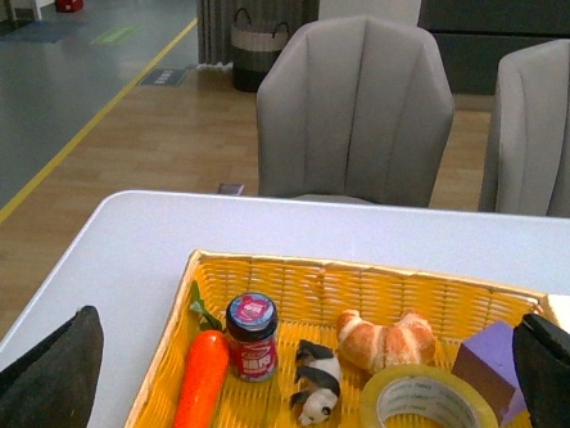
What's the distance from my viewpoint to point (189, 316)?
49 centimeters
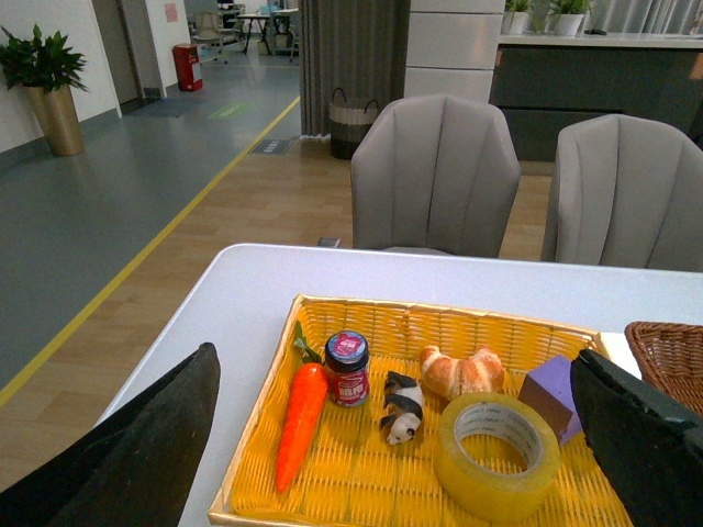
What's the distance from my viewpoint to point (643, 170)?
100 centimeters
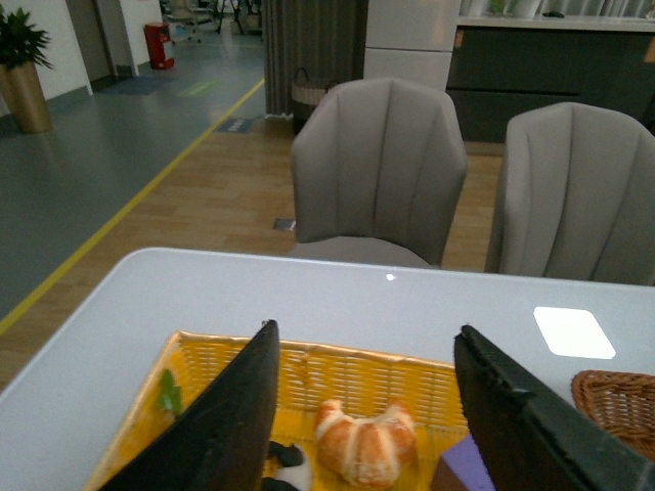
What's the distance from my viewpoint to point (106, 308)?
57 centimeters
